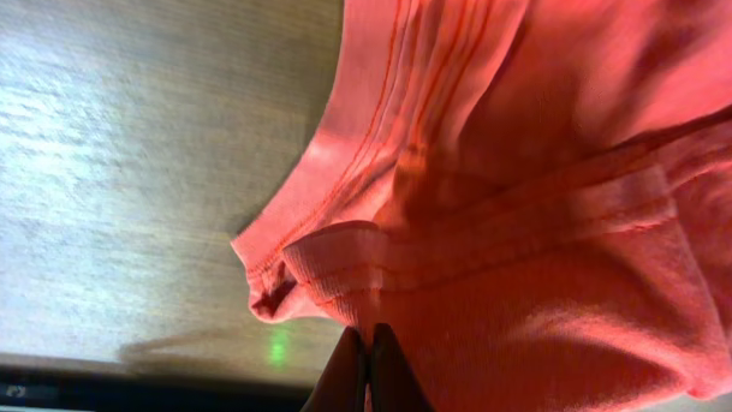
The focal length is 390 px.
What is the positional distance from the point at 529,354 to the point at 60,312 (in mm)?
236

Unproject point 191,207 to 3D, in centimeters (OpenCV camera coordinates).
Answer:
(-7.3, 0.0, 16.4)

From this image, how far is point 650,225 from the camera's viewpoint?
0.16m

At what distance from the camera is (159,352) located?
237 mm

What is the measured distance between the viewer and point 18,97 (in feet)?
0.43

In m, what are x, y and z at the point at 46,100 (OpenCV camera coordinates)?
(-0.108, -0.036, 0.133)

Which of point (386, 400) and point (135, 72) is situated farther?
point (135, 72)

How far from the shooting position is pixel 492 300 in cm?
15.8

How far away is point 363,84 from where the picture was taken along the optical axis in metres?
0.13

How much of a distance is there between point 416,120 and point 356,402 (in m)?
0.10

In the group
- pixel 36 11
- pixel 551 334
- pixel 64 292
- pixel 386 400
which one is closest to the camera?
pixel 386 400

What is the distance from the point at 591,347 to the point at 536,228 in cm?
5.7

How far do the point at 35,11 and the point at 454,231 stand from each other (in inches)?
6.25

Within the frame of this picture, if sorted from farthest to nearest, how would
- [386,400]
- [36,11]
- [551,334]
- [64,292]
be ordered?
[64,292]
[551,334]
[36,11]
[386,400]

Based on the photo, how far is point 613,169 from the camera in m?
0.15

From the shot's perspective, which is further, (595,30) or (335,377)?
(595,30)

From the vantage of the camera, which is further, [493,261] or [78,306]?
[78,306]

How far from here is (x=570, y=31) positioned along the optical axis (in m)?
0.12

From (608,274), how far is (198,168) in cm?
17.6

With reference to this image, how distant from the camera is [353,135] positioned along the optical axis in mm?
144

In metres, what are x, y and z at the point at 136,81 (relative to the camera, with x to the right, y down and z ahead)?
(-0.076, -0.041, 0.129)

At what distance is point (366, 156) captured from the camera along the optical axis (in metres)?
0.15

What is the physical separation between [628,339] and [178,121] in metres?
0.20
